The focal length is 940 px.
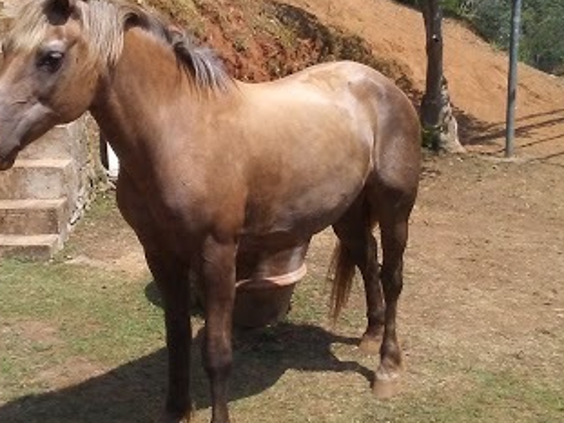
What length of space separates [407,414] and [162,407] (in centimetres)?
108

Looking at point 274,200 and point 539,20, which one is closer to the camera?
point 274,200

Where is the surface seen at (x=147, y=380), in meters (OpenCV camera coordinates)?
(-0.64, 0.80, 4.46)

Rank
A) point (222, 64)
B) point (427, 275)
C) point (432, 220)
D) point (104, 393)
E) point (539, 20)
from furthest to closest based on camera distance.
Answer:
point (539, 20), point (432, 220), point (427, 275), point (104, 393), point (222, 64)

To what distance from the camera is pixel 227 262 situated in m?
3.44

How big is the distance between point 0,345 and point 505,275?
3.30 m

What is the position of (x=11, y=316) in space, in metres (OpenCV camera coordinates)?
(-1.51, 0.59, 5.19)

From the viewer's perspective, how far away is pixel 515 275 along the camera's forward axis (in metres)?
6.31

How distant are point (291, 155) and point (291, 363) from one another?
1.41 metres

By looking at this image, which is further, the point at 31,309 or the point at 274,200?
the point at 31,309

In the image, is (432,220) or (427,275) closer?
(427,275)

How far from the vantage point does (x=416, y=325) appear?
17.4 feet

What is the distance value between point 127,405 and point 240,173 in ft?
4.44

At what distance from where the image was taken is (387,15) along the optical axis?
1508cm

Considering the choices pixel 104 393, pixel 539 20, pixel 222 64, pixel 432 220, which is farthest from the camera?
pixel 539 20

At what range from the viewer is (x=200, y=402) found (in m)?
4.28

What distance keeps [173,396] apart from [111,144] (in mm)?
1165

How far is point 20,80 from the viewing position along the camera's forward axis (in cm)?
299

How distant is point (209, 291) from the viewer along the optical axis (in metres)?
3.44

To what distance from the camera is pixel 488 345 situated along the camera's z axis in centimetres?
504

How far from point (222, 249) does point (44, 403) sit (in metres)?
1.34

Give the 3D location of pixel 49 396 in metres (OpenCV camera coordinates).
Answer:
(-1.06, 0.84, 4.24)

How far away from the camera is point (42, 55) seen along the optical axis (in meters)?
3.00
